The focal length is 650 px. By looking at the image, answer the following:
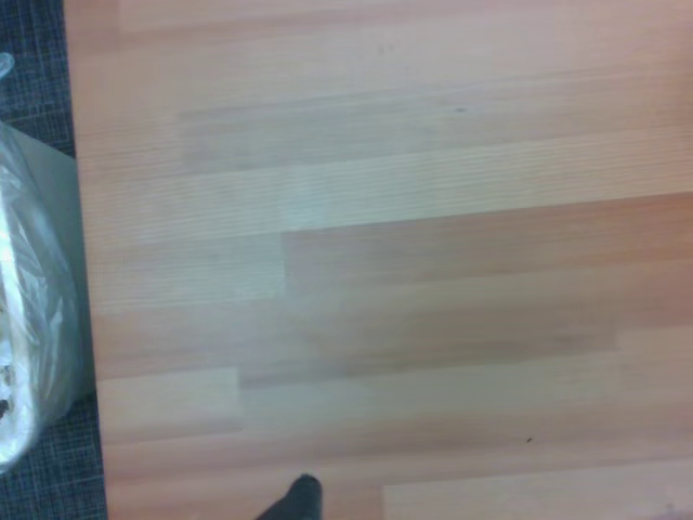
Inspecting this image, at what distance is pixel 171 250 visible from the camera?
17.12 inches

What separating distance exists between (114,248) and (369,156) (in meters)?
0.18

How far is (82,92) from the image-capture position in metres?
0.44

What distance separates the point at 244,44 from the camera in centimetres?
44.0

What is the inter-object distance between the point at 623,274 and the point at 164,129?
12.66 inches

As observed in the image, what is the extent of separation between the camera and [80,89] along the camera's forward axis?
439 mm

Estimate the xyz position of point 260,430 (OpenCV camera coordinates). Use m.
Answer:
(-0.063, 0.110, 0.430)

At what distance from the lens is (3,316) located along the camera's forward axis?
19.65 inches

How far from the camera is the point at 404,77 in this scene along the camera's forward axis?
44.0 centimetres

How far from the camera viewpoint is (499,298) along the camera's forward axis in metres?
0.43

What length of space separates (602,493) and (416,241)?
0.20 metres

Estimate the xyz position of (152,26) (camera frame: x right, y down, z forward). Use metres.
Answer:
(-0.137, -0.159, 0.440)

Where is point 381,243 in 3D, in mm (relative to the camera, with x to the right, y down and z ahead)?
(18, -14, 436)

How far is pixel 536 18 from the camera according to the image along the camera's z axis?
0.44m

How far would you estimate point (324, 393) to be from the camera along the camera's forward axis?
1.415 feet

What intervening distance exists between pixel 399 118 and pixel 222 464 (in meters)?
0.26

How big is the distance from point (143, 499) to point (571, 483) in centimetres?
28.0

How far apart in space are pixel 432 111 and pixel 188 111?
16.4 centimetres
